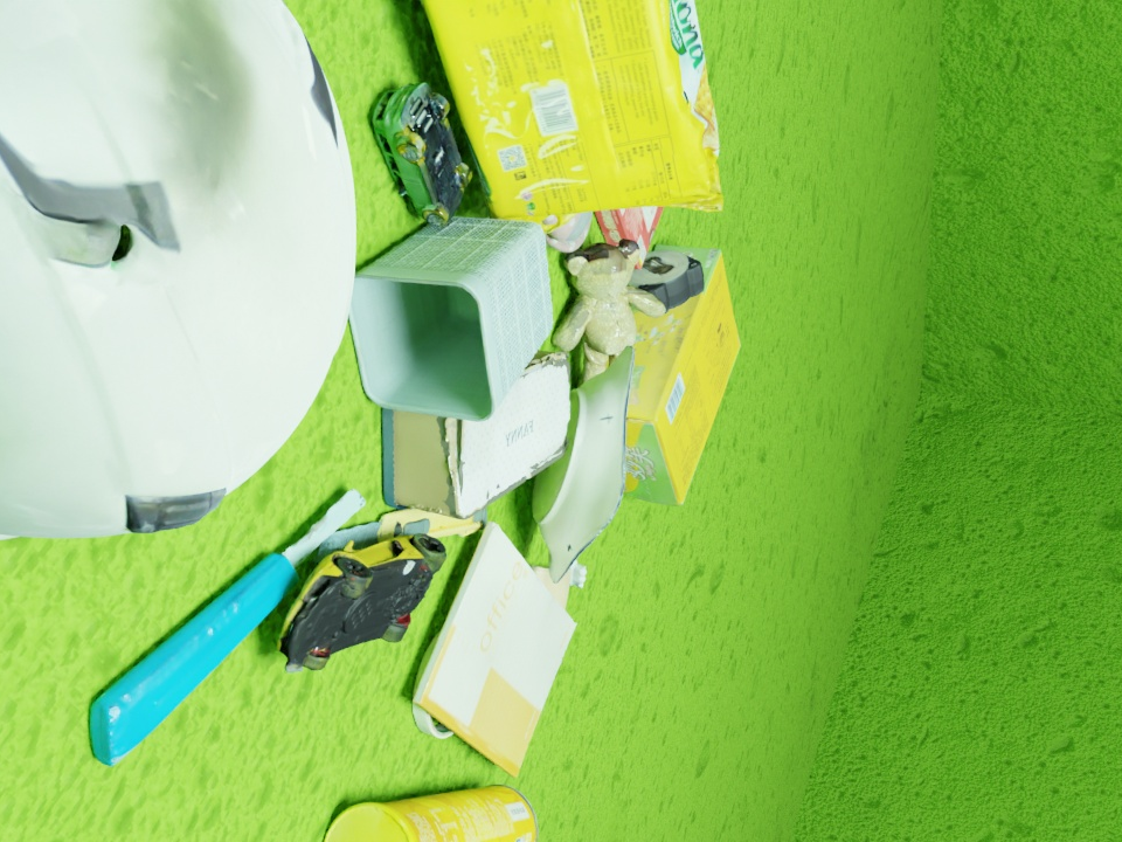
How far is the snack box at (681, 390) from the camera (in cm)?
105.7
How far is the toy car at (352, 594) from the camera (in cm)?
64.5
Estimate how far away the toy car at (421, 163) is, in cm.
64.0
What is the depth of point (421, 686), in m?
0.803
